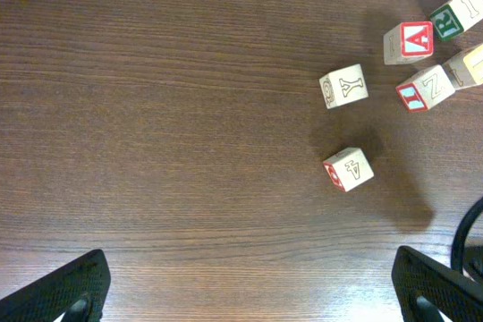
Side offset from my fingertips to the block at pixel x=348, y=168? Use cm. 8.7 cm right
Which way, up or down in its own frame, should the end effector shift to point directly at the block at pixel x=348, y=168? down
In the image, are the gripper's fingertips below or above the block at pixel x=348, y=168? below
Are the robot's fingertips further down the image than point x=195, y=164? yes
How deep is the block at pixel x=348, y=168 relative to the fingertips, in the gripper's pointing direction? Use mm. 163 mm
